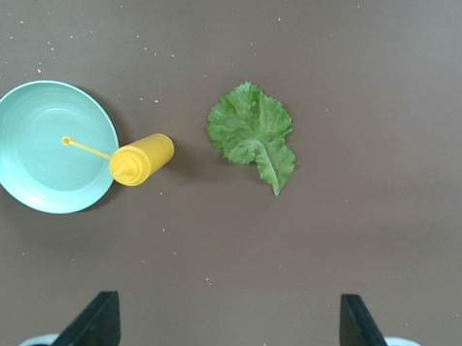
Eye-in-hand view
- Loading items starting from the right side of the image, is the yellow squeeze bottle located at (140, 158) loaded after or before the green lettuce leaf?
- after
- If the arm must stay on the far side of the green lettuce leaf from the yellow squeeze bottle located at (140, 158), which side of the green lettuce leaf should it be on, right or left?
- right
